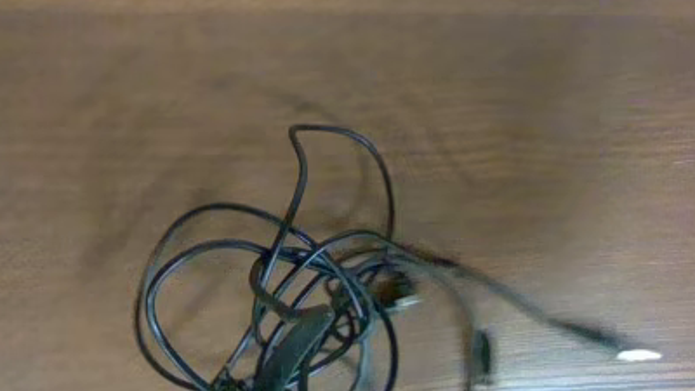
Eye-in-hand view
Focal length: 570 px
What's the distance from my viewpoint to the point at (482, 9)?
I'd estimate 38.7 centimetres.
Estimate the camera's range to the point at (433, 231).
I'd say 36.5 centimetres.
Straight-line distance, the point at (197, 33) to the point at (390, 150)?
Straight line: 13.7 centimetres.
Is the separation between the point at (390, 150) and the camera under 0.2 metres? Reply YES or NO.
NO
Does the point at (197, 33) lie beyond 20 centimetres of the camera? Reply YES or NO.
YES
